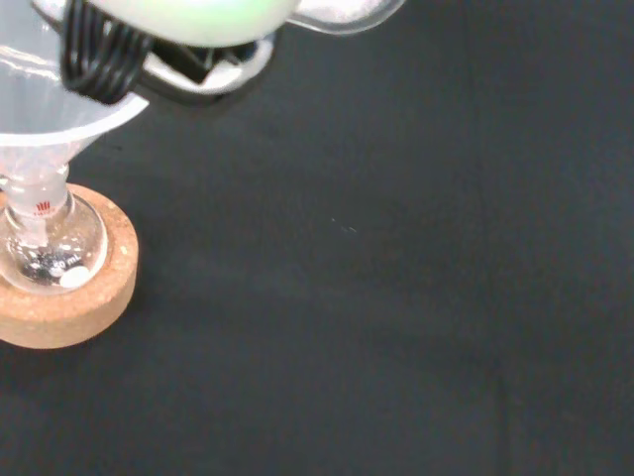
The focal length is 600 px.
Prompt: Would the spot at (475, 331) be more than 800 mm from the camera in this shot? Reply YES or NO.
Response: NO.

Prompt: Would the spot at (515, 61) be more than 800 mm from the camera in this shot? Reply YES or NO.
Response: NO.

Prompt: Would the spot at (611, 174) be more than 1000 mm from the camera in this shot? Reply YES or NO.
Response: NO.

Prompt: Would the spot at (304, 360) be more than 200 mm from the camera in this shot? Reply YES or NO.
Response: YES.

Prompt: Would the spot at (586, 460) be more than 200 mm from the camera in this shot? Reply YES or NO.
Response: YES.

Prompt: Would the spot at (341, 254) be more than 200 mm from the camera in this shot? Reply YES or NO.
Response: YES.

